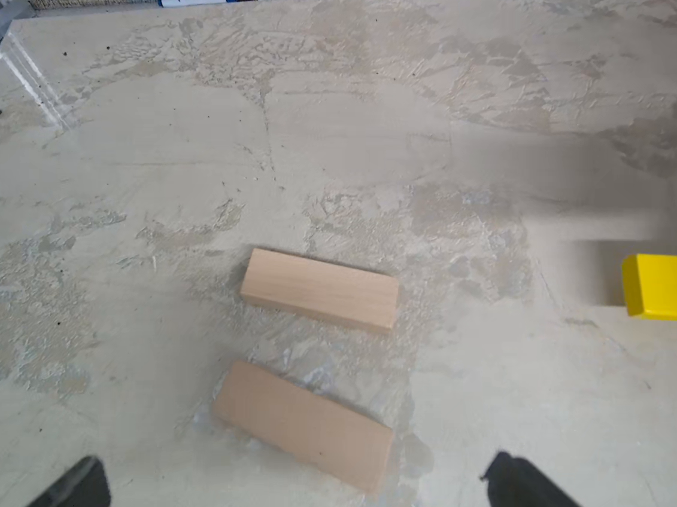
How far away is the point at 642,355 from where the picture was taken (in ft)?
0.76

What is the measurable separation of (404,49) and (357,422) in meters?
0.28

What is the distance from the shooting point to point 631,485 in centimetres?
20.2

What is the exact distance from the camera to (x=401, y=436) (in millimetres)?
214

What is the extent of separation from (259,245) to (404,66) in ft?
0.63

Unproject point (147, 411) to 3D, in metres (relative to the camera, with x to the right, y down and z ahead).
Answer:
(-0.107, 0.083, 0.219)

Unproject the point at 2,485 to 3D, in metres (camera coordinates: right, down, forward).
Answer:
(-0.178, 0.115, 0.201)

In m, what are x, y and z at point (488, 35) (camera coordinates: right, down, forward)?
(0.126, -0.174, 0.351)

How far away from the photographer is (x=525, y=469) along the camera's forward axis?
0.296ft

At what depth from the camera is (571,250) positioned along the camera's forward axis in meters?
0.26

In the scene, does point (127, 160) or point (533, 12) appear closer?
point (127, 160)

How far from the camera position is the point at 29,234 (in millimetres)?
269

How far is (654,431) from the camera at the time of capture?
0.21 meters

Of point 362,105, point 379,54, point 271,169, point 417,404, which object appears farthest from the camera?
point 379,54

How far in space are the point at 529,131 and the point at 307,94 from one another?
0.559 feet

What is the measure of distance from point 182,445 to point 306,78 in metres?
0.27

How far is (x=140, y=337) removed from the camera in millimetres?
237

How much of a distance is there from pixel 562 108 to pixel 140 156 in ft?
1.05

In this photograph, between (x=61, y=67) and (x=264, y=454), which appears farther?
(x=61, y=67)

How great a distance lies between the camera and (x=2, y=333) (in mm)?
237

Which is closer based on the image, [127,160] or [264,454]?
[264,454]

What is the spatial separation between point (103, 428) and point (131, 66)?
0.28 metres

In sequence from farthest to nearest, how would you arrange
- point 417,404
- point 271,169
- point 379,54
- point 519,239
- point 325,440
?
point 379,54 → point 271,169 → point 519,239 → point 417,404 → point 325,440
